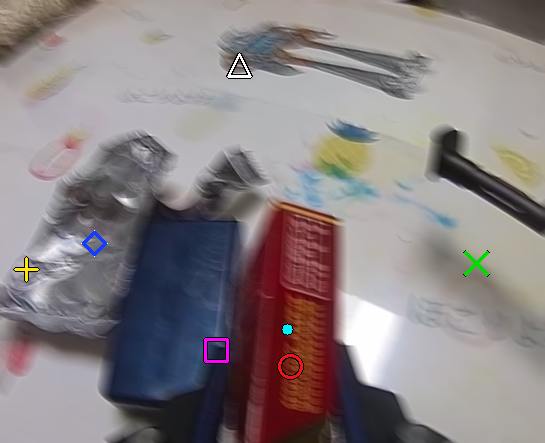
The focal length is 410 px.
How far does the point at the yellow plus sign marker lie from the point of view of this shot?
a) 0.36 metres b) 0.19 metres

b) 0.19 metres

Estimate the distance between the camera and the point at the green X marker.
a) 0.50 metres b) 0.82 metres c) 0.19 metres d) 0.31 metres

c) 0.19 metres

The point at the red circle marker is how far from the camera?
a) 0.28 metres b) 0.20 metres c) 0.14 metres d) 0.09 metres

d) 0.09 metres

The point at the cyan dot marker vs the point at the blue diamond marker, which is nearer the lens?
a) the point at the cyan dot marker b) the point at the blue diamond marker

a) the point at the cyan dot marker

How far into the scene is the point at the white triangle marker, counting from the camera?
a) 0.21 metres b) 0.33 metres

b) 0.33 metres

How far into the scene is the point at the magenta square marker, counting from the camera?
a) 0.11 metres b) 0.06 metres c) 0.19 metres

a) 0.11 metres

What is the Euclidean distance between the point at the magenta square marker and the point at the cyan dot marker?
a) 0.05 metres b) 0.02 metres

b) 0.02 metres

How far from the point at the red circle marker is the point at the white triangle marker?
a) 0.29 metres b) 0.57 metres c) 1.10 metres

a) 0.29 metres

